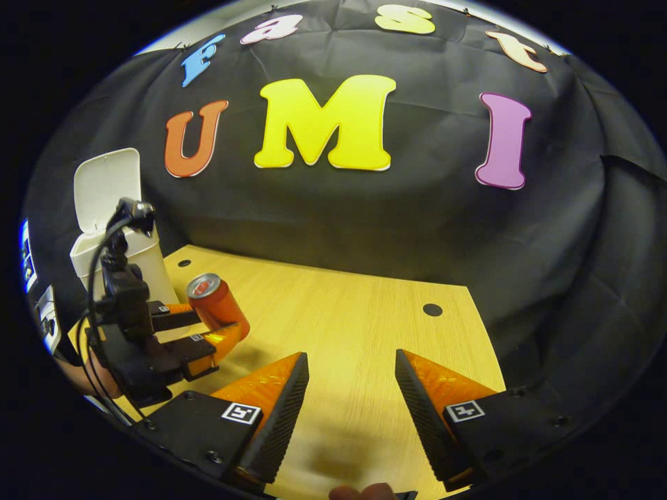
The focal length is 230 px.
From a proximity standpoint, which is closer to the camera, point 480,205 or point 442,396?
point 442,396

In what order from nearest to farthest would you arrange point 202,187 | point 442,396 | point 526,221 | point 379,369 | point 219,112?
point 442,396, point 379,369, point 526,221, point 219,112, point 202,187

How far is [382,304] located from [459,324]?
21.6 centimetres

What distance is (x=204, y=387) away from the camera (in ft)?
0.902

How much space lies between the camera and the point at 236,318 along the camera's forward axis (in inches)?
10.51

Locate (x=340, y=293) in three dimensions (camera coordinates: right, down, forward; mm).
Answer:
(19, 134, 595)

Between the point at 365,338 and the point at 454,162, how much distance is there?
49.6 centimetres

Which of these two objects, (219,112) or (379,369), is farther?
(219,112)

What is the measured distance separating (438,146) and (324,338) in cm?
54.7

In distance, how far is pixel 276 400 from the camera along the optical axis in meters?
0.083

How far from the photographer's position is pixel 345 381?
0.332 metres

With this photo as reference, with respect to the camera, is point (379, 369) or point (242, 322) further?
point (379, 369)

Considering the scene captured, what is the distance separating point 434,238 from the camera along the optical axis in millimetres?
548

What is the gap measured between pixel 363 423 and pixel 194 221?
0.820 m

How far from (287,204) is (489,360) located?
2.209ft

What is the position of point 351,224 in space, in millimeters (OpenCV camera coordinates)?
(48, -76, 581)

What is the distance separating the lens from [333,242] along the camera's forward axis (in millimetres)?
627

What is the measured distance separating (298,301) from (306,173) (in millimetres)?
369

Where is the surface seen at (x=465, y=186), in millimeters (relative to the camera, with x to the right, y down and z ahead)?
(311, -177, 444)

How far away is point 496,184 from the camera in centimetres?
41.2

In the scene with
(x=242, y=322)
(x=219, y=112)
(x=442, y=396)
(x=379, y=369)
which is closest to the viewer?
(x=442, y=396)

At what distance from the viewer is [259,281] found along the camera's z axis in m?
0.621

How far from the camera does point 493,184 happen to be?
41.5cm
